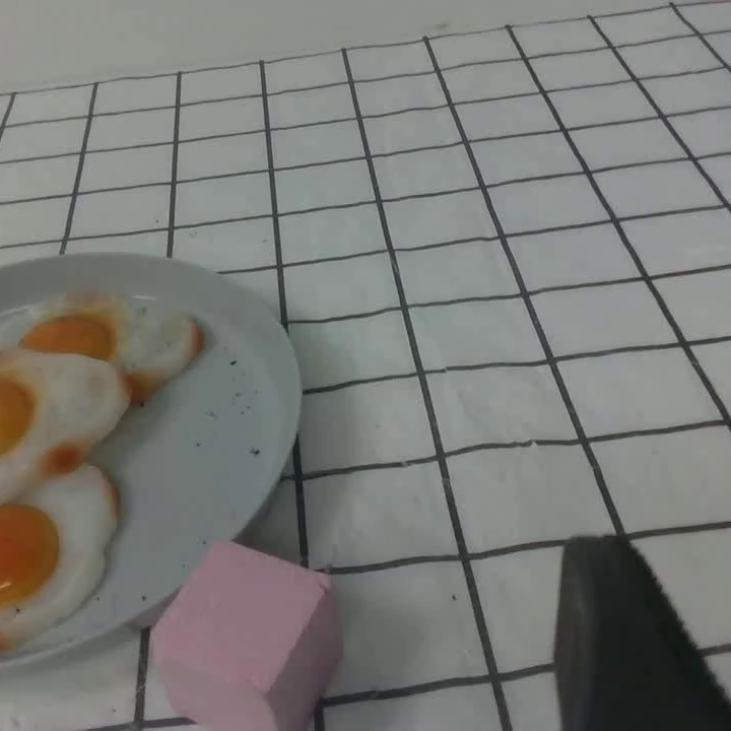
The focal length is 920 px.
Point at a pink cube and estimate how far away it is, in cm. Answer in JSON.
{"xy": [246, 635], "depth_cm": 22.7}
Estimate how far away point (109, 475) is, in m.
0.314
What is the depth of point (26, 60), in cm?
52.8
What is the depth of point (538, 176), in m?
0.427
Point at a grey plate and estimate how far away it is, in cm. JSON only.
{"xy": [208, 425], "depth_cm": 32.6}
